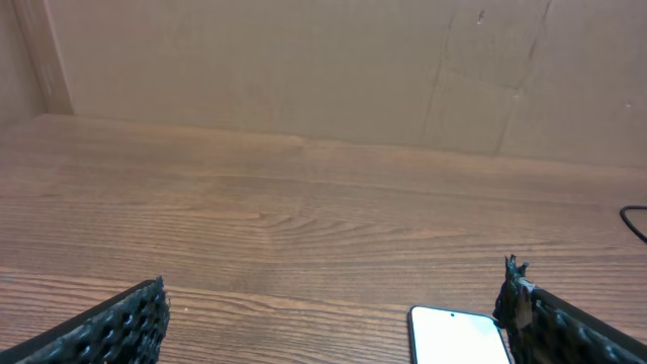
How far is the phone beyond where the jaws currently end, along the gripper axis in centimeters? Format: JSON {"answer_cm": 11.9}
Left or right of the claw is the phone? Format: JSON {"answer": "right"}
